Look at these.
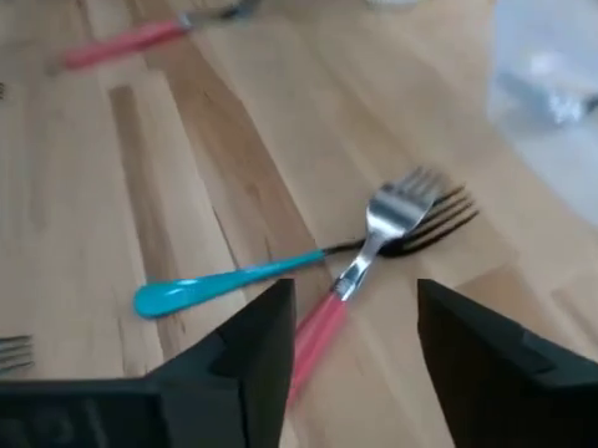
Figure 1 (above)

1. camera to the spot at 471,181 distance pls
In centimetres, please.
22.4
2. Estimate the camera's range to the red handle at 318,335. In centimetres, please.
17.8
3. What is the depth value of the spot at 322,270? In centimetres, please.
20.6
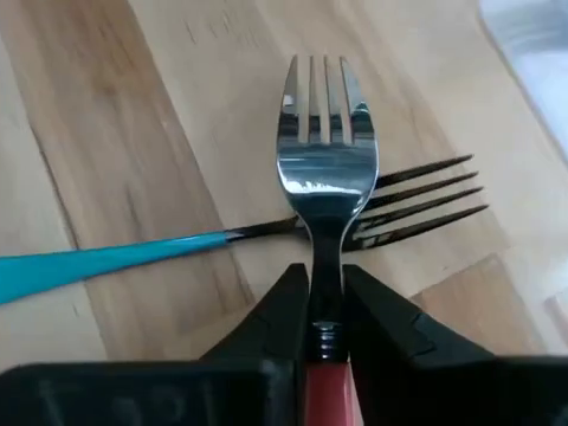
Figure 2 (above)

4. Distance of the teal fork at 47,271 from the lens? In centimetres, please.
11.1
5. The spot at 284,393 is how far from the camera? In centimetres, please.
4.6
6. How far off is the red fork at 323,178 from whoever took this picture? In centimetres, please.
10.3
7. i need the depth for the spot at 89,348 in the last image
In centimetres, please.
10.9
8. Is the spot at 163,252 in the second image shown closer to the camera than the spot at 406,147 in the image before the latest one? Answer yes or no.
Yes.
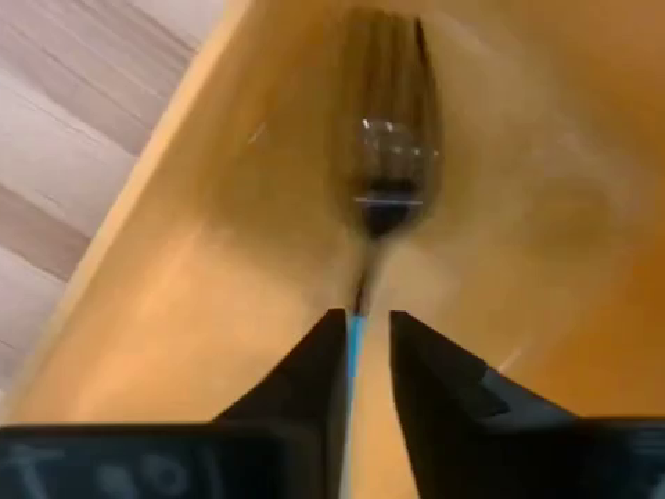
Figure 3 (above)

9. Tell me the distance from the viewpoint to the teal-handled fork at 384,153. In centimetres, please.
12.8
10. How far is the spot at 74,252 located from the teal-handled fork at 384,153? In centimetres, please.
9.5
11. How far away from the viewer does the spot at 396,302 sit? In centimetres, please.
14.5
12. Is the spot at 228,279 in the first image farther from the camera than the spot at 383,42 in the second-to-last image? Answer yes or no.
Yes.
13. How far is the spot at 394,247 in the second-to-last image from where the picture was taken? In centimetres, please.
12.8
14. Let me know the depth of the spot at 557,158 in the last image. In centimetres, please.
13.5
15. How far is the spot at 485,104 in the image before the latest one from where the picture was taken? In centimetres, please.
14.8
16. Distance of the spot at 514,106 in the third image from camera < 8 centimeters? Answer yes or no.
No.
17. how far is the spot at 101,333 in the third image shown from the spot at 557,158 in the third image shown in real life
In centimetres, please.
14.7
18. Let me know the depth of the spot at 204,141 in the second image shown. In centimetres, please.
13.0
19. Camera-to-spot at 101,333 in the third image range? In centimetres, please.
13.6
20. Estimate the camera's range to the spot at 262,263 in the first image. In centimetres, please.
21.3
